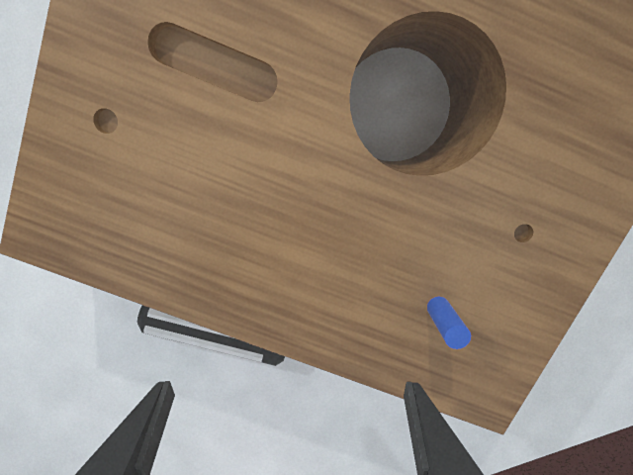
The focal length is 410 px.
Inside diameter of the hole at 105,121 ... 0.8 cm
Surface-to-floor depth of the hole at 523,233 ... 0.3 cm
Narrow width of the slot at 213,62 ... 1.2 cm
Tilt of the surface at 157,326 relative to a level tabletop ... 9 deg
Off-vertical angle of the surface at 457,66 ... 0 deg
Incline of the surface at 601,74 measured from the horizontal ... 0 deg
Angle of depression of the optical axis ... 75 deg
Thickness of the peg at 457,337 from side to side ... 0.8 cm
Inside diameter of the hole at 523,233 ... 0.6 cm
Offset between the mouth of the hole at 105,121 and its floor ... 0.3 cm
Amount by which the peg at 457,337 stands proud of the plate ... 2.1 cm
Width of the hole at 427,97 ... 4.7 cm
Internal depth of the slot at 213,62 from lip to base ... 0.6 cm
